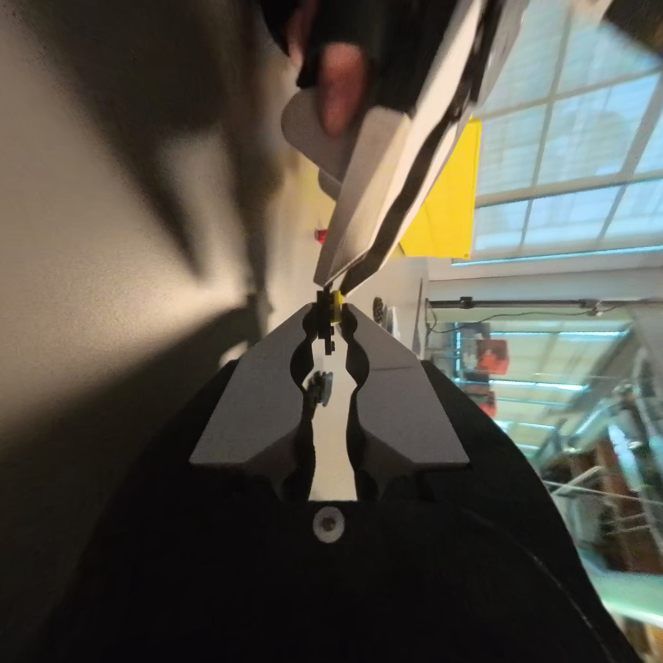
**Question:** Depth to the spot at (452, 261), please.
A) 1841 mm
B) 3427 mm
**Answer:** B

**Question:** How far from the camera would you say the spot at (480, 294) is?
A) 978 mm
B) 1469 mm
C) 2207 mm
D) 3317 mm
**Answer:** D

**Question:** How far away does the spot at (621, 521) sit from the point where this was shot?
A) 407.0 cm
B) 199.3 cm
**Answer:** A

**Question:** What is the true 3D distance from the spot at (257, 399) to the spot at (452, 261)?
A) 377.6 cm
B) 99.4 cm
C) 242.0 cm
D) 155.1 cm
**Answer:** A

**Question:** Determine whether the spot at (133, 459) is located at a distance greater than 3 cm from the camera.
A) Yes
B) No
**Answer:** A

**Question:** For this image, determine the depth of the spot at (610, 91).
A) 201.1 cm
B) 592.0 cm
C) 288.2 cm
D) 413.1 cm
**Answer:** A

